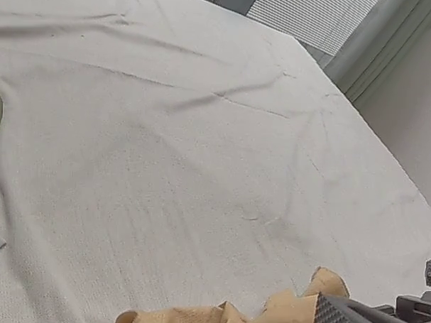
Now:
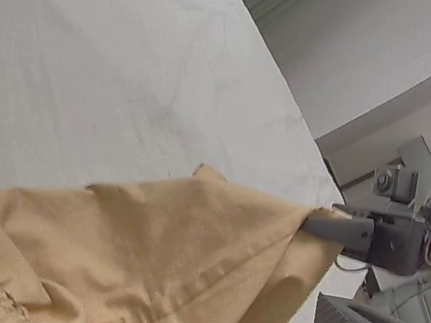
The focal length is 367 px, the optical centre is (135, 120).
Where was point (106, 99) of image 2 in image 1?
[231, 222]
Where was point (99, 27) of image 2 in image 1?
[215, 160]
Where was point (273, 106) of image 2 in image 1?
[385, 189]
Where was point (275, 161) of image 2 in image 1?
[393, 246]
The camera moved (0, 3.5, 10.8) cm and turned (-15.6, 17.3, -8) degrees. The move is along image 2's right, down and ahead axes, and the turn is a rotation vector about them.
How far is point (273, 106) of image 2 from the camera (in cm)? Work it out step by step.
Same point in image 1: (385, 189)
Lens distortion: too large to triangulate
Depth ≈ 96.0 cm
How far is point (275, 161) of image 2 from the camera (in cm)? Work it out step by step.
Same point in image 1: (393, 246)
Lens distortion: too large to triangulate
Depth ≈ 75.8 cm
